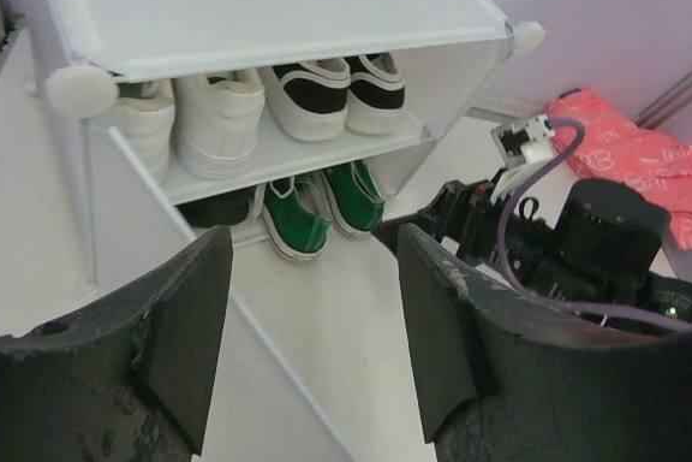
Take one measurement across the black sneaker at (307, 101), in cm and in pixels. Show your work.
Actual size ≈ 8.4 cm
Endpoints: (270, 106), (346, 97)
Size in the image = √((346 − 270)² + (106 − 97)²) = 77 px
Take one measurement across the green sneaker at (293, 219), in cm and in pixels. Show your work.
Actual size ≈ 7.2 cm
Endpoints: (268, 228), (322, 210)
Size in the image = √((322 − 268)² + (228 − 210)²) = 57 px
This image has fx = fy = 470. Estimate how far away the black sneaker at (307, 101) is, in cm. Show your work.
Distance = focal length × actual size / size in the image = 470 × 8.4 / 77 = 51.3 cm
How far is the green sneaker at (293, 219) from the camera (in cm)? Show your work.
Distance = focal length × actual size / size in the image = 470 × 7.2 / 57 = 59.4 cm
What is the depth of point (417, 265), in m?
0.12
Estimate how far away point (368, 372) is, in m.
0.55
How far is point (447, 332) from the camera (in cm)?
9.1
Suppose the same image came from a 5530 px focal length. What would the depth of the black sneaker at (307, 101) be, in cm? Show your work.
Distance = focal length × actual size / size in the image = 5530 × 8.4 / 77 = 603.3 cm
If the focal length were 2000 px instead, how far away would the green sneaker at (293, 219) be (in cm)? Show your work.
Distance = focal length × actual size / size in the image = 2000 × 7.2 / 57 = 252.6 cm
